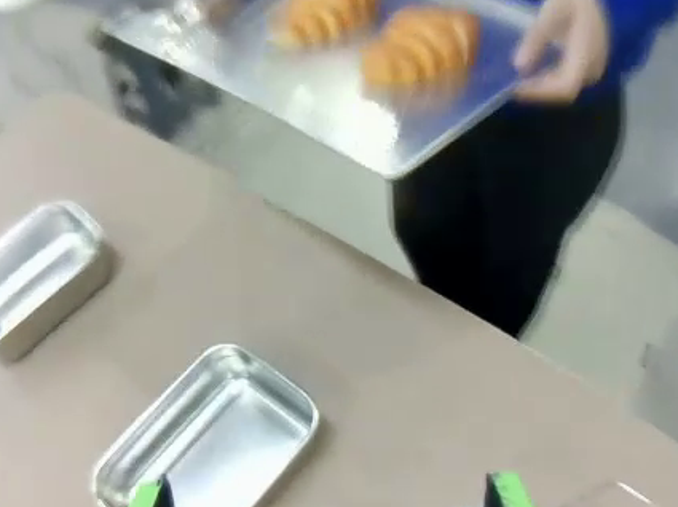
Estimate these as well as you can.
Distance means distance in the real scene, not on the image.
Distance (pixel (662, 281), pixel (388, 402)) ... 138.8 centimeters.
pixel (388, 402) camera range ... 50.4 centimeters.
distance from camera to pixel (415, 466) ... 46.7 centimeters.
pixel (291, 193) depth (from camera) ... 191.6 centimeters.
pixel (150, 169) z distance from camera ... 72.7 centimeters.
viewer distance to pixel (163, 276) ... 61.6 centimeters.
